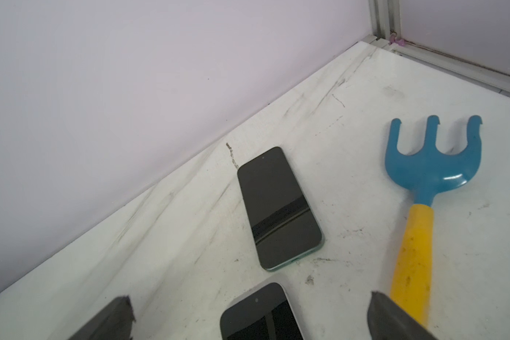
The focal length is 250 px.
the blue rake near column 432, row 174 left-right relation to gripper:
right
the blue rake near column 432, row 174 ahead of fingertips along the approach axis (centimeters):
12.8
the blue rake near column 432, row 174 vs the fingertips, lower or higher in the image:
higher
